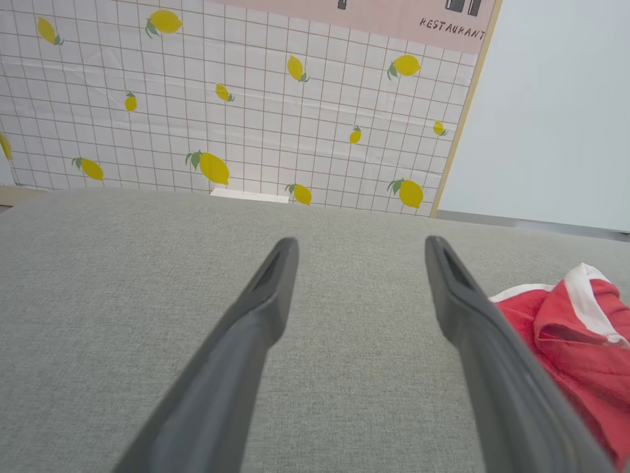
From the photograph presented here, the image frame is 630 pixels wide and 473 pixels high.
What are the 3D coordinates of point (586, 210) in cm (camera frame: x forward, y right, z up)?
(116.3, 108.8, 10.3)

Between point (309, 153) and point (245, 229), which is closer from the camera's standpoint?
point (245, 229)

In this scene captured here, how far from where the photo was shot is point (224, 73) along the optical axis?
809 millimetres

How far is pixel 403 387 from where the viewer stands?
222 mm

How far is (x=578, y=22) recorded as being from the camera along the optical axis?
82.8 cm

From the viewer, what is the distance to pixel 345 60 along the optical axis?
2.579 feet

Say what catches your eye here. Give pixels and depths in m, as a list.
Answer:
- shorts [604, 368]: 0.185 m
- lemon-print screen [224, 98]: 0.840 m

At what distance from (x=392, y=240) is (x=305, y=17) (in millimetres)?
641

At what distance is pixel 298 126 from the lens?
2.867 ft

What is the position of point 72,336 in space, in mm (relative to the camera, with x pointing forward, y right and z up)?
(238, -169, -70)

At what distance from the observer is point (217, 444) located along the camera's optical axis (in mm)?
59

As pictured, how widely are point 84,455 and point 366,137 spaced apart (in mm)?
852

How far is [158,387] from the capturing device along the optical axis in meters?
0.21

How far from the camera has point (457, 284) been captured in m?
0.08

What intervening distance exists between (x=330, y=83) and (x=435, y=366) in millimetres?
764

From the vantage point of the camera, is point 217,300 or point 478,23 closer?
point 217,300

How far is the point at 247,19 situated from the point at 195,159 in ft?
1.28

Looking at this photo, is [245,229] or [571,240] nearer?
[245,229]
